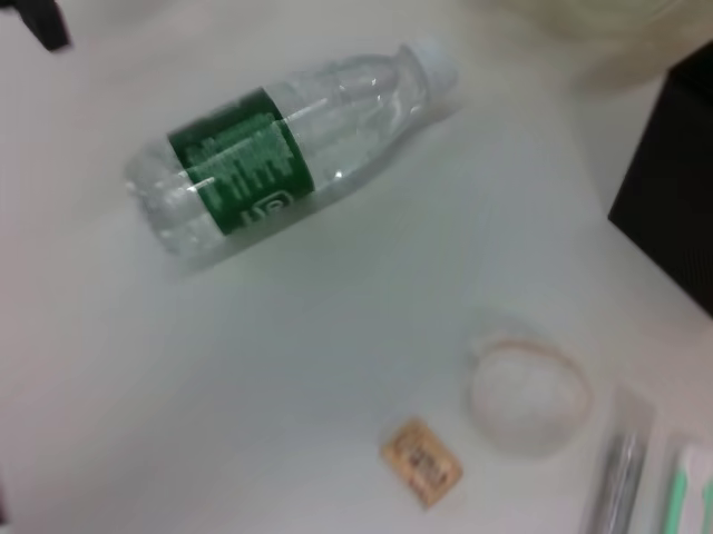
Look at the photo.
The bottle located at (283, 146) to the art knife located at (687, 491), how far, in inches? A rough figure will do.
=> Roughly 9in in a straight line.
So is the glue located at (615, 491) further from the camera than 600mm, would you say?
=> nope
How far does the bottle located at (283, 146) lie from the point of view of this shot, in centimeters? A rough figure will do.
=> Roughly 34cm from the viewpoint.
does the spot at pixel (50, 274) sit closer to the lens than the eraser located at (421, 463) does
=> nope
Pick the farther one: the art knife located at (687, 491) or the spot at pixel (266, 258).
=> Looks like the spot at pixel (266, 258).
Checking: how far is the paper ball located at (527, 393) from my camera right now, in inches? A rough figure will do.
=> Estimated at 12in.
